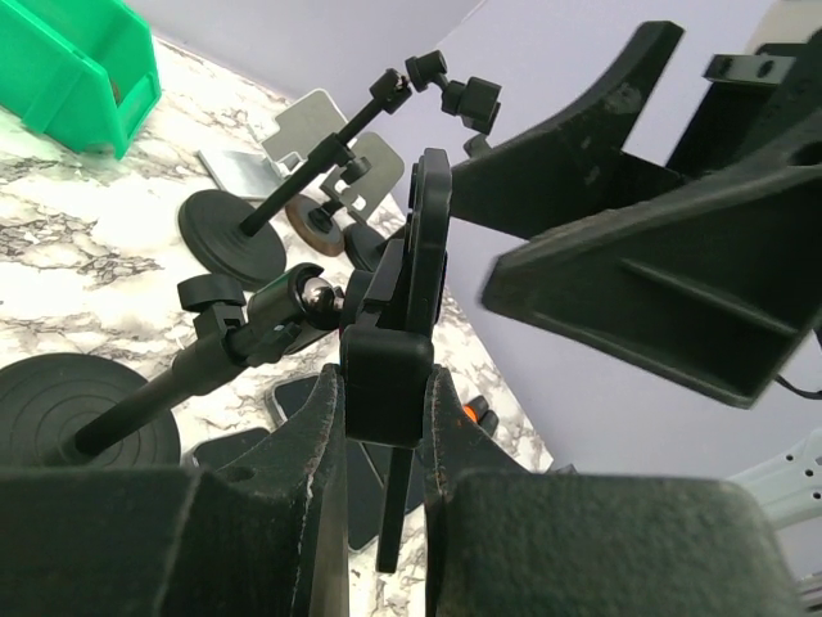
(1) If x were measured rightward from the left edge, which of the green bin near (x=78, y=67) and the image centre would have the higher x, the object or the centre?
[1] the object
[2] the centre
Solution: [2]
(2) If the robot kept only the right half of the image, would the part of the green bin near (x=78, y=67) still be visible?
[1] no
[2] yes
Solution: [1]
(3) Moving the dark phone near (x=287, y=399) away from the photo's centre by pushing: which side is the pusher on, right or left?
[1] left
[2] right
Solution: [2]
